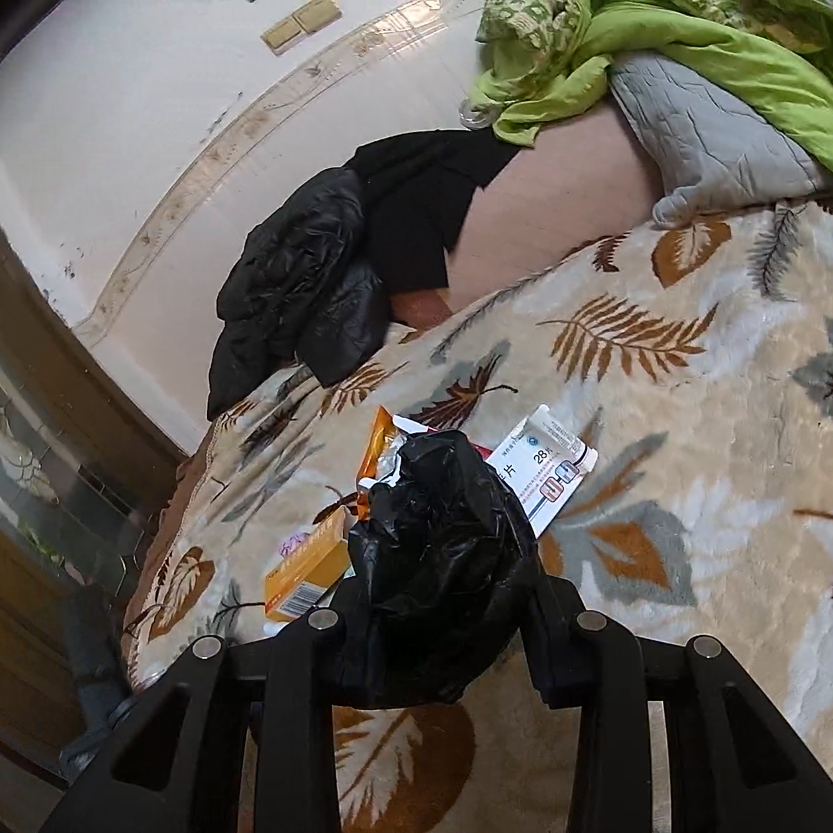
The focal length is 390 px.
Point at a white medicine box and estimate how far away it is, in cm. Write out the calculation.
Location: (543, 475)
Endpoints: (505, 438), (570, 497)
Apparent size = √((570 - 505)² + (497 - 438)²) = 88 px
Actual size ≈ 5.1 cm
Distance = focal length × actual size / apparent size = 390 × 5.1 / 88 = 22.6 cm
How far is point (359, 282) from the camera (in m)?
0.537
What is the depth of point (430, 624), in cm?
8.9
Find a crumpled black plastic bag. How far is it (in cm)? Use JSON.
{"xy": [441, 545], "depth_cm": 9.8}
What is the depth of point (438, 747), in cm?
15.4
